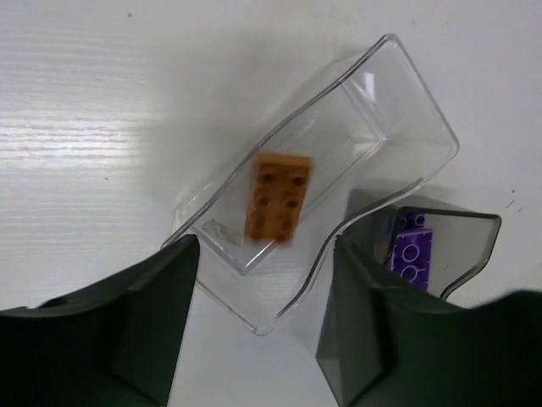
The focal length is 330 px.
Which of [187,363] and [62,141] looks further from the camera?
[187,363]

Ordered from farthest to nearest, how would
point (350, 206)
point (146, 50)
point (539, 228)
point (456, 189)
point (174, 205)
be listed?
point (539, 228) → point (456, 189) → point (350, 206) → point (174, 205) → point (146, 50)

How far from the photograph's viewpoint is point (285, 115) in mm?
224

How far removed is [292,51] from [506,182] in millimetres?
220

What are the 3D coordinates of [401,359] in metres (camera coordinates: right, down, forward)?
(0.024, 0.028, 0.061)

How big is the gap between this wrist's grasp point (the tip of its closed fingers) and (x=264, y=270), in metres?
0.106

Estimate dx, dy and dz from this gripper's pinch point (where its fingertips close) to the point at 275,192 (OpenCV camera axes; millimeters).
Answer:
(9, -24, 38)

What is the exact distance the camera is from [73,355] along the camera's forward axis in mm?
60

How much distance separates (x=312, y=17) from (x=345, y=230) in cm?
14.8

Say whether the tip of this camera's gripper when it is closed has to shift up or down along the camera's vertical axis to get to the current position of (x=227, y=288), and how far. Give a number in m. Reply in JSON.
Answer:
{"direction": "down", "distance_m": 0.044}

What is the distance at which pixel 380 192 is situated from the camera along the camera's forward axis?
0.257 metres

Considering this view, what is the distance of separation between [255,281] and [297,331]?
0.062 metres

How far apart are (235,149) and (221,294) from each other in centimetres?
10.7

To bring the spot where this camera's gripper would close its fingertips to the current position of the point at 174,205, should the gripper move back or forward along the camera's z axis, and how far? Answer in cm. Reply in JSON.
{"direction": "forward", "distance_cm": 7.2}

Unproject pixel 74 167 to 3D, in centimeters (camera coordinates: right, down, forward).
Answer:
(-11.9, -2.4, 20.0)

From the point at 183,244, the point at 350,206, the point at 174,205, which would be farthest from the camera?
the point at 350,206

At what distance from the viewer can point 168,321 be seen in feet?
0.356

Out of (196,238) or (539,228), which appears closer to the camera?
(196,238)

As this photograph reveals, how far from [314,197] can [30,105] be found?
18.6 centimetres

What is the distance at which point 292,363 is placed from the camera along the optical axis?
281 mm

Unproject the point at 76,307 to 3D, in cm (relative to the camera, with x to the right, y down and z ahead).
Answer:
(-4.1, 2.1, 7.0)

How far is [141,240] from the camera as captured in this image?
22.2 cm

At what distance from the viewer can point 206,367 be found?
0.854 ft

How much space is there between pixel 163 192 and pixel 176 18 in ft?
0.343

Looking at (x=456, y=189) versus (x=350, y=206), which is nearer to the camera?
(x=350, y=206)

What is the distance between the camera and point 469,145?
0.881 feet

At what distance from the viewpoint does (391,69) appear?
23.5 cm
